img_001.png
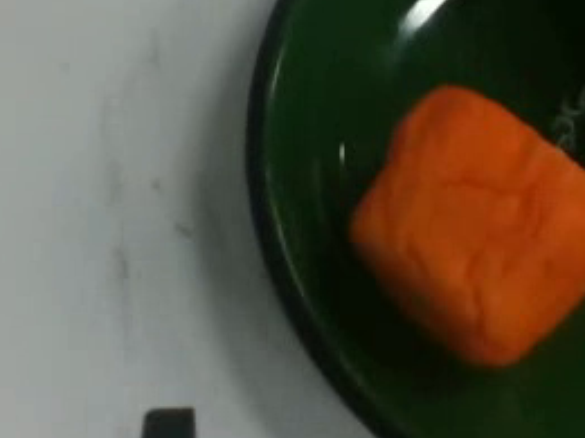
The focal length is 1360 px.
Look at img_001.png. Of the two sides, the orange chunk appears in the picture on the right.
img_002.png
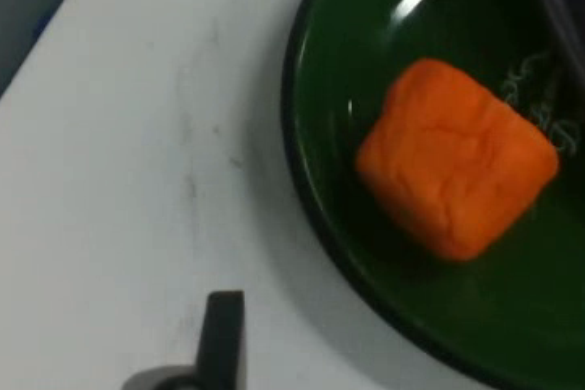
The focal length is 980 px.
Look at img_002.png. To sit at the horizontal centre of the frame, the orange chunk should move left.
